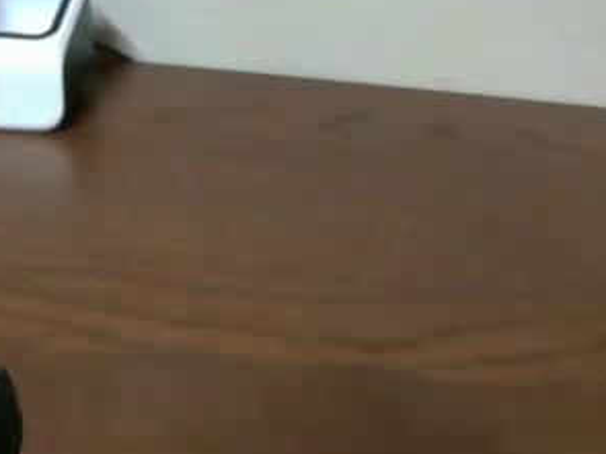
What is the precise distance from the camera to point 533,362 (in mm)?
335

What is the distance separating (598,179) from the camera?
494 millimetres

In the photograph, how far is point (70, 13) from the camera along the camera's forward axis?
484mm

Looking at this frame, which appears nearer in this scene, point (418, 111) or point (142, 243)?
point (142, 243)

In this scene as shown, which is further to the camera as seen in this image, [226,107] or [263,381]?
[226,107]

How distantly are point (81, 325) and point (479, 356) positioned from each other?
199 mm

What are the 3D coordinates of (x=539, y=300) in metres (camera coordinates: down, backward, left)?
(0.042, -0.375, -0.135)

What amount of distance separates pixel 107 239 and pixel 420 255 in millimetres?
184

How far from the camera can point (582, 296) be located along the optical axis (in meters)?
0.38

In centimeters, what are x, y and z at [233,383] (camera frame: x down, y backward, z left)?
(7.1, -31.5, 3.1)

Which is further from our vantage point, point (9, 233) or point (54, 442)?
point (9, 233)

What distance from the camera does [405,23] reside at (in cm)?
57.7

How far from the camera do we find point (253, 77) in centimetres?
60.3

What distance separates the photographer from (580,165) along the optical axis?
20.08 inches

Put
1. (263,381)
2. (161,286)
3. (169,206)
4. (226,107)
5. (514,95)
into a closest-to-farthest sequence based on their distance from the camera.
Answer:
1. (263,381)
2. (161,286)
3. (169,206)
4. (226,107)
5. (514,95)

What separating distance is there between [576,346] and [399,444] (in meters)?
0.12

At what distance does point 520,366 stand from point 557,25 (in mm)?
363

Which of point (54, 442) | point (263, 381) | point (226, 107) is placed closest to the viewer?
point (54, 442)

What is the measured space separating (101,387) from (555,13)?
479 millimetres

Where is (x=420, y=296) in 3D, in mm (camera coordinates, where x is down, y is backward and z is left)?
(38, -372, -66)

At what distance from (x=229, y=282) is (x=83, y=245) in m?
0.09

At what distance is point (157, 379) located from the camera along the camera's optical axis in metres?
0.32

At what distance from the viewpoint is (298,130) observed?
522 mm
